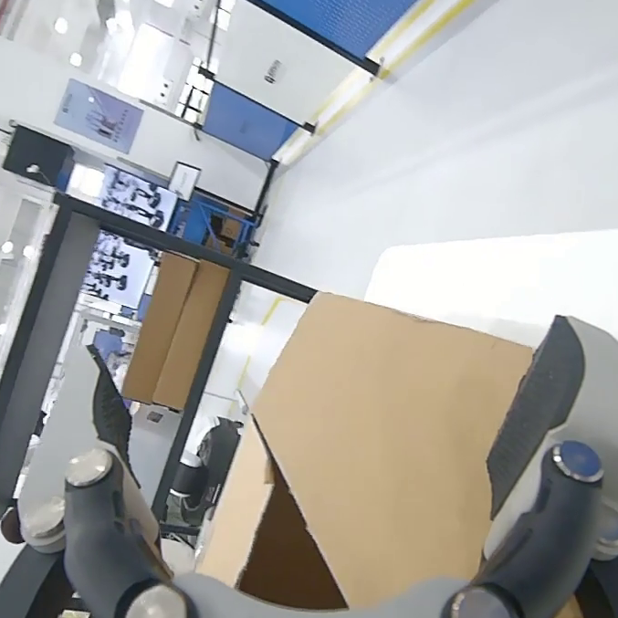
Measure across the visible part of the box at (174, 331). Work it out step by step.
True size ≈ 12.0 cm
Endpoints: (142, 322), (204, 341)
Size in the image = √((204 − 142)² + (341 − 322)²) = 65 px
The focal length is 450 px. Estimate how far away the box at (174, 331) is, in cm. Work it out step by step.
Distance = focal length × true size ÷ size in the image = 450 × 12.0 ÷ 65 = 83.1 cm
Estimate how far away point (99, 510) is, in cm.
7.3
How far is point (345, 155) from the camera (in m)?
2.46
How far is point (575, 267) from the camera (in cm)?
32.1
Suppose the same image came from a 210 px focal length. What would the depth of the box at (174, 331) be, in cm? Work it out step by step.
Distance = focal length × true size ÷ size in the image = 210 × 12.0 ÷ 65 = 38.8 cm
